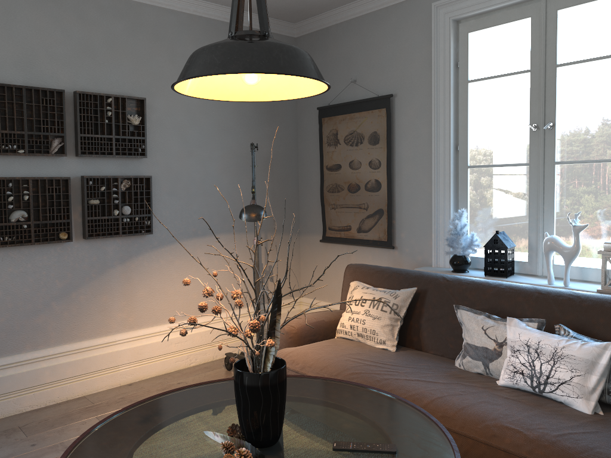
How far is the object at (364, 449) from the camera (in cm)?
173.6
